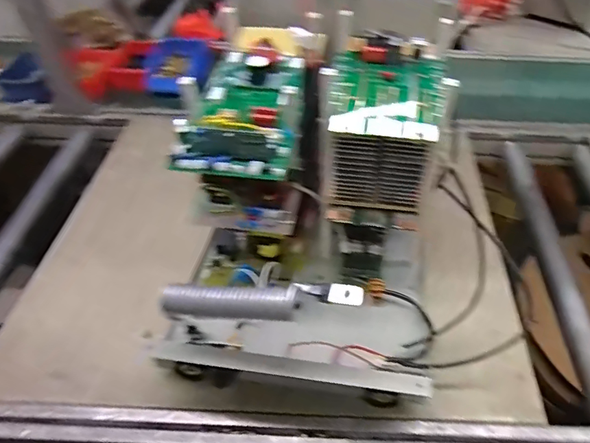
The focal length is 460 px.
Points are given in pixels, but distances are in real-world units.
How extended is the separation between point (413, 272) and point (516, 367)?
0.607 feet

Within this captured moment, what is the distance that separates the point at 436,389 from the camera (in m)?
0.528

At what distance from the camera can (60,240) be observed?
736 millimetres

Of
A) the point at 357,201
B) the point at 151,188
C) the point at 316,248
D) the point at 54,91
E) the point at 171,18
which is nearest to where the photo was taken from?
the point at 357,201

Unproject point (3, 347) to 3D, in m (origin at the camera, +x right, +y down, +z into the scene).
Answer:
(-0.367, 0.160, 0.614)

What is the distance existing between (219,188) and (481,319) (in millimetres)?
384

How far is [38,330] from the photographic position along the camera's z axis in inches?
26.35

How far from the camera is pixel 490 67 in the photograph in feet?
3.165

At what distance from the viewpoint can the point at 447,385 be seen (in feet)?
1.732

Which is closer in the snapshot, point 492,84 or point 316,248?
point 316,248

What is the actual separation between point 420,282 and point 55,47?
2.643ft

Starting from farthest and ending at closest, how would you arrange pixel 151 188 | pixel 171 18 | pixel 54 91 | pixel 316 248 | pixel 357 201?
pixel 171 18 > pixel 54 91 > pixel 151 188 > pixel 316 248 > pixel 357 201

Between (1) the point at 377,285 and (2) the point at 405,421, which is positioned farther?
(1) the point at 377,285

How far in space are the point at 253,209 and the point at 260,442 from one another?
265 mm

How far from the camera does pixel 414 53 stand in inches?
22.63

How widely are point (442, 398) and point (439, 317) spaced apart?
4.45 inches

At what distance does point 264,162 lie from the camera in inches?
18.78

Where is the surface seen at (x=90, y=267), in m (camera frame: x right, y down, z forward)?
(-0.318, 0.073, 0.750)

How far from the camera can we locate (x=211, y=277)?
0.628 meters

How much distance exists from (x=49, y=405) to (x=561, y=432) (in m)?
0.584

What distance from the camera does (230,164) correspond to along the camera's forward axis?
479mm

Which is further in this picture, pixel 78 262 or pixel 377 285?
pixel 78 262

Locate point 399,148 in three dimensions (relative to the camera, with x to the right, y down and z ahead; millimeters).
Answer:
(121, -84, 516)
